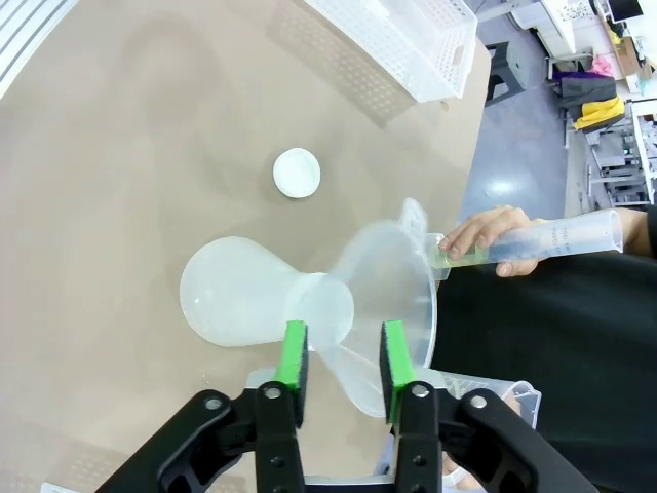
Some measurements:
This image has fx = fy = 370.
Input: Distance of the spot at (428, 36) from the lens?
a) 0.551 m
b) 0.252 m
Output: a
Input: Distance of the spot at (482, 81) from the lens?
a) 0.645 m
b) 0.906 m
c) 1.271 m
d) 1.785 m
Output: a
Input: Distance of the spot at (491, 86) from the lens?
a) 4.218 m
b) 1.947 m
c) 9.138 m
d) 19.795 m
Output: b
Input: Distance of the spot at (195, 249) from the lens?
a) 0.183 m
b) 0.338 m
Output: b
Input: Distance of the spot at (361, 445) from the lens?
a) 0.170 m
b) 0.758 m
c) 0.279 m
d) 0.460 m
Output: d
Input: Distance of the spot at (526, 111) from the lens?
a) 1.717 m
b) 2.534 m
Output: b
